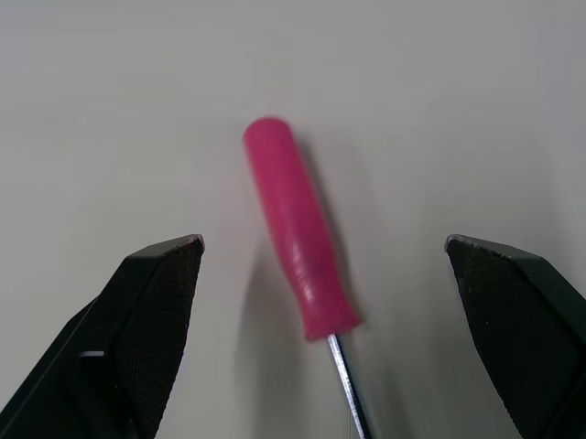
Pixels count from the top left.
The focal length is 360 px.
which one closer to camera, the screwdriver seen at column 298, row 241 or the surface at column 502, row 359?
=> The surface at column 502, row 359, I think.
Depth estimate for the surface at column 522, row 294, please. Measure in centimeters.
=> 6.8 centimeters, roughly.
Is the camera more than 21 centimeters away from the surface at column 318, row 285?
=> Nope
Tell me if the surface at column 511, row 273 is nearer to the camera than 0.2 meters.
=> Yep
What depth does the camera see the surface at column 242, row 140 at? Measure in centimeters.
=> Looks like 14.5 centimeters.
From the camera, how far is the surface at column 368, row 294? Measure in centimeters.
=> I'd say 11.9 centimeters.
